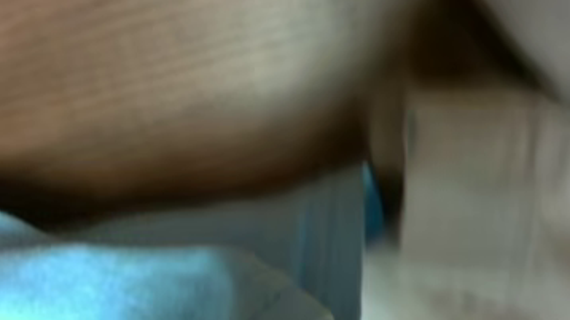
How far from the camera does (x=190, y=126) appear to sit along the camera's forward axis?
0.569 ft

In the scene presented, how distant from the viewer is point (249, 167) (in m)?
0.17

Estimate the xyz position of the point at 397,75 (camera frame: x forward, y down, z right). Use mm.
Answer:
(158, -25, 33)

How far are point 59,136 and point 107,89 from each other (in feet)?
0.09

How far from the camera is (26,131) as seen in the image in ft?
0.60

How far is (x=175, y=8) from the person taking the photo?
0.529ft

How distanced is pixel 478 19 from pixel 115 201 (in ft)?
0.44

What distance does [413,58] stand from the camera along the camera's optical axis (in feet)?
0.51

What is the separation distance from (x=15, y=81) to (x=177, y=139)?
6.2 cm

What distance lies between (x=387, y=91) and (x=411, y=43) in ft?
0.05

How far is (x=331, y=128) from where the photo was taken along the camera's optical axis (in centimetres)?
16.6

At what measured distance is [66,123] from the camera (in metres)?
0.18

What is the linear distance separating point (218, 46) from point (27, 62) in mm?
69

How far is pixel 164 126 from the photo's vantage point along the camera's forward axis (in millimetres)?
175

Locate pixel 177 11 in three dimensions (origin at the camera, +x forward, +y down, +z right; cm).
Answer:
(16.2, -4.6, -3.4)

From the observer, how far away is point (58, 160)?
0.609ft

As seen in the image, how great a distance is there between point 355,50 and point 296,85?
21 millimetres

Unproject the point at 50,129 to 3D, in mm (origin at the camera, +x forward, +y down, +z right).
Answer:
(182, -11, -85)
